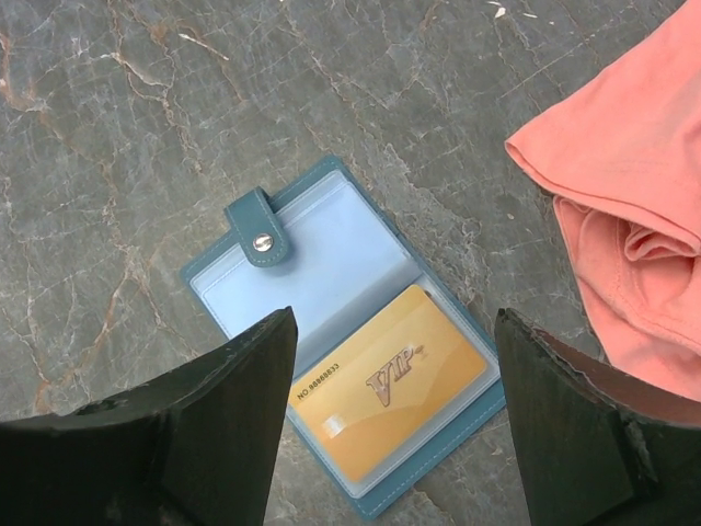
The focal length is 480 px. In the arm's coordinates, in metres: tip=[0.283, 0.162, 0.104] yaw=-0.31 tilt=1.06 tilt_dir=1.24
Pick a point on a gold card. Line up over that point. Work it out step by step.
Gold card: pixel (406, 362)
Going straight down, the gripper lands at: (391, 328)
Error right in the picture ≈ 0.007 m
Error up in the picture ≈ -0.017 m
Picture right, in the arm's axes = (cos(yaw), sin(yaw)) = (cos(-0.31), sin(-0.31)) = (0.952, -0.305)
Picture up, in the arm's axes = (-sin(yaw), cos(yaw)) = (0.305, 0.952)
Move = error right · picture right + error up · picture up = 0.007 · (0.952, -0.305) + (-0.017) · (0.305, 0.952) = (0.001, -0.018) m
Goal = tip + move = (0.283, 0.162) + (0.001, -0.018) = (0.284, 0.144) m
Length of the move = √(0.001² + (-0.018)²) = 0.018 m
Lined up already (within 0.02 m)? 0.018 < 0.02, so yes
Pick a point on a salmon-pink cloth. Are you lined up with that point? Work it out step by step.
Salmon-pink cloth: pixel (697, 158)
Going straight down, the gripper lands at: (391, 328)
Error right in the picture ≈ 0.140 m
Error up in the picture ≈ 0.076 m
Picture right, in the arm's axes = (cos(yaw), sin(yaw)) = (cos(-0.31), sin(-0.31)) = (0.952, -0.305)
Picture up, in the arm's axes = (-sin(yaw), cos(yaw)) = (0.305, 0.952)
Move = error right · picture right + error up · picture up = 0.140 · (0.952, -0.305) + 0.076 · (0.305, 0.952) = (0.156, 0.030) m
Goal = tip + move = (0.283, 0.162) + (0.156, 0.030) = (0.439, 0.192) m
Length of the move = √(0.156² + 0.030²) = 0.159 m
Lined up (within 0.02 m)? 0.159 ≥ 0.02, so no
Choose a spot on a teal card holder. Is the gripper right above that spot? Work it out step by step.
Teal card holder: pixel (313, 254)
Going straight down, the gripper lands at: (391, 328)
Error right in the picture ≈ -0.040 m
Error up in the picture ≈ 0.037 m
Picture right, in the arm's axes = (cos(yaw), sin(yaw)) = (cos(-0.31), sin(-0.31)) = (0.952, -0.305)
Picture up, in the arm's axes = (-sin(yaw), cos(yaw)) = (0.305, 0.952)
Move = error right · picture right + error up · picture up = -0.040 · (0.952, -0.305) + 0.037 · (0.305, 0.952) = (-0.027, 0.047) m
Goal = tip + move = (0.283, 0.162) + (-0.027, 0.047) = (0.256, 0.209) m
Length of the move = √((-0.027)² + 0.047²) = 0.054 m
Lined up (within 0.02 m)? 0.054 ≥ 0.02, so no
